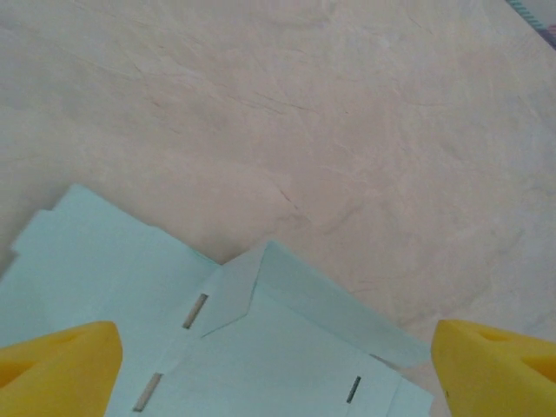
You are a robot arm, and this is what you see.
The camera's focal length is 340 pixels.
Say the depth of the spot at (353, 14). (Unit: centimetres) 24.5
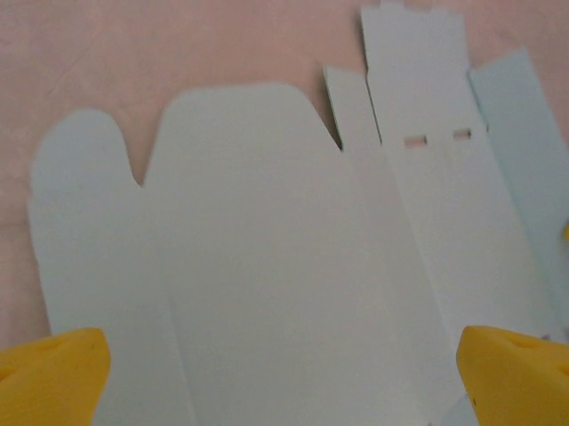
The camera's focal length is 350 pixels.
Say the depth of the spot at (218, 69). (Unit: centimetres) 17.1
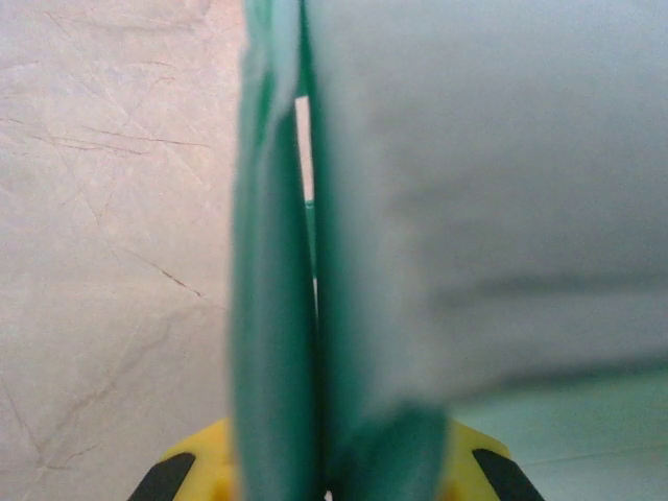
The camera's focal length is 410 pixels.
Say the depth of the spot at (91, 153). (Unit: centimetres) 15.0
